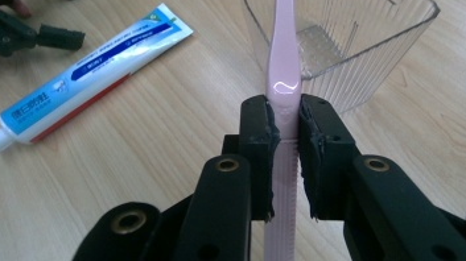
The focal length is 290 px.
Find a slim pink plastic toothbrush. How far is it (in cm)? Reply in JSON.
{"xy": [283, 69], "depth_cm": 9.9}
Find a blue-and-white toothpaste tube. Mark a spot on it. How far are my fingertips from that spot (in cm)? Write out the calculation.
Where the fingertips would meet: pixel (280, 119), depth ~ 11.2 cm
Blue-and-white toothpaste tube: pixel (28, 120), depth ~ 25.3 cm
Ahead = object depth - fingertip depth = 25.3 - 11.2 = 14.1 cm
Right of the fingertips ~ -21.3 cm
Down from the fingertips ~ 1.0 cm
Distance = sqrt(ahead**2 + right**2 + down**2) = sqrt(14.1**2 + (-21.3)**2 + 1.0**2) = 25.6 cm
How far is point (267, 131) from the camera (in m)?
0.082
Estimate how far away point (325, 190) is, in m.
0.078
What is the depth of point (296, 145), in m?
0.102
